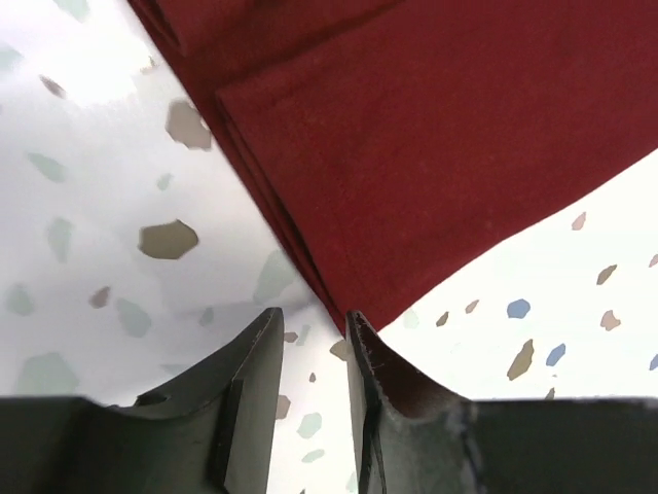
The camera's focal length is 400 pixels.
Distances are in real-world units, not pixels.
Between the point at (x=595, y=76) and the point at (x=242, y=97), the distance is one hundred fifty-one millimetres.
Measured in 3D, the distance from the point at (x=631, y=122) to the point at (x=9, y=220) is two hundred fifty-two millimetres.
The camera is separated from the point at (x=631, y=122) by one hundred eighty-six millimetres.
Ranking the point at (x=507, y=201) and the point at (x=242, y=97) by depth, the farther comes out as the point at (x=507, y=201).
